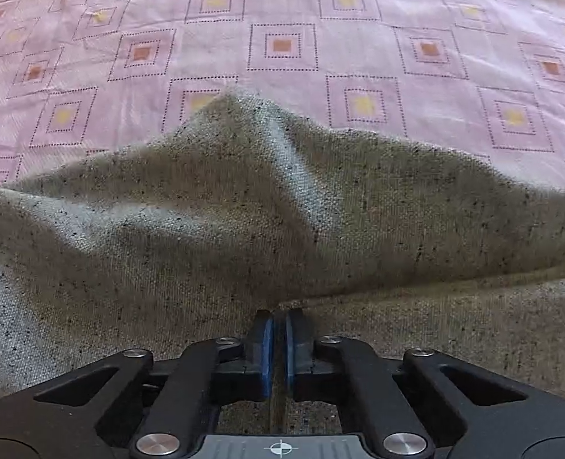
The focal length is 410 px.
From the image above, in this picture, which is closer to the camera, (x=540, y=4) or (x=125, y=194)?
(x=125, y=194)

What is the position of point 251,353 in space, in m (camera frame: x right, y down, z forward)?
(-0.008, 0.030, 0.099)

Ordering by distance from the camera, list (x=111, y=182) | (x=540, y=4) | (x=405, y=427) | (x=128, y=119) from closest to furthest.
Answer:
(x=405, y=427) < (x=111, y=182) < (x=128, y=119) < (x=540, y=4)

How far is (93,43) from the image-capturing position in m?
0.231

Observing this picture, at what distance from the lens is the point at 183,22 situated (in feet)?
0.756

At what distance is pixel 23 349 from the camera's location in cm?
14.1

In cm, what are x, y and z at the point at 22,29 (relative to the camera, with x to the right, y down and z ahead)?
(-20.2, -15.5, 25.0)

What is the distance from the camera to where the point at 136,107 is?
20.6cm

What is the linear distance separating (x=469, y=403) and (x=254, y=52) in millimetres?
204

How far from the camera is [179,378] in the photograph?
7.8 cm

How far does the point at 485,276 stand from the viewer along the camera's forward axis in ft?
0.473

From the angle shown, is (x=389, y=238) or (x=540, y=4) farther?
(x=540, y=4)

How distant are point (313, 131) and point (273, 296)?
64 mm

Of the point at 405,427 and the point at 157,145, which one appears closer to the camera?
the point at 405,427

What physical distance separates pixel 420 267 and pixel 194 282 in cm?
8.2

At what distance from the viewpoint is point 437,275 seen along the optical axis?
0.145 metres

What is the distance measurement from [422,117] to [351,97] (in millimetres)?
37

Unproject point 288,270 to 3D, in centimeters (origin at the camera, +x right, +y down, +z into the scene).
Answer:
(0.2, 1.4, 14.5)

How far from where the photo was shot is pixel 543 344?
130 mm

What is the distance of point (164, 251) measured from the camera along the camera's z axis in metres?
0.150

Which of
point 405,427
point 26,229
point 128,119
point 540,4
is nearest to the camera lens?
point 405,427

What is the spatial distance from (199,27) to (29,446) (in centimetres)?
23.6
